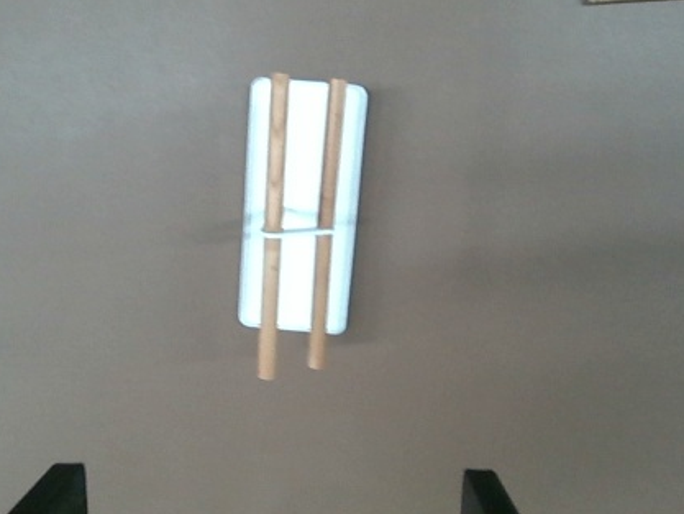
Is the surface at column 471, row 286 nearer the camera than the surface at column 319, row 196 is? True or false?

False

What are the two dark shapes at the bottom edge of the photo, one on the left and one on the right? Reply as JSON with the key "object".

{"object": "gripper fingers"}

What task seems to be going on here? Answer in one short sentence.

The gripper seems to be getting ready to pick up the item lying below it.

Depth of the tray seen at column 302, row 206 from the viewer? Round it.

22 in

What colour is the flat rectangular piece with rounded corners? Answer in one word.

White

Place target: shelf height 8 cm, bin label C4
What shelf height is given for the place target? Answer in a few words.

8 cm

